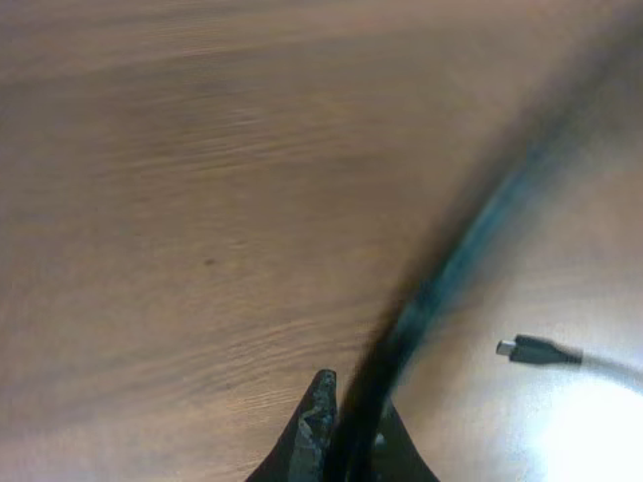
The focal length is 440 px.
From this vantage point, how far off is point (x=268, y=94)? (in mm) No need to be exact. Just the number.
373
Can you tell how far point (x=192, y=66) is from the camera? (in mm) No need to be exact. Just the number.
374
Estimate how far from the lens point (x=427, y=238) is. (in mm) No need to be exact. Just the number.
363
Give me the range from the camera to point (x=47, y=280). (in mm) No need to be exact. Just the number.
354
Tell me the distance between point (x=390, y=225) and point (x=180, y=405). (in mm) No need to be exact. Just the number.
219
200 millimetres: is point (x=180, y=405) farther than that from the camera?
Yep
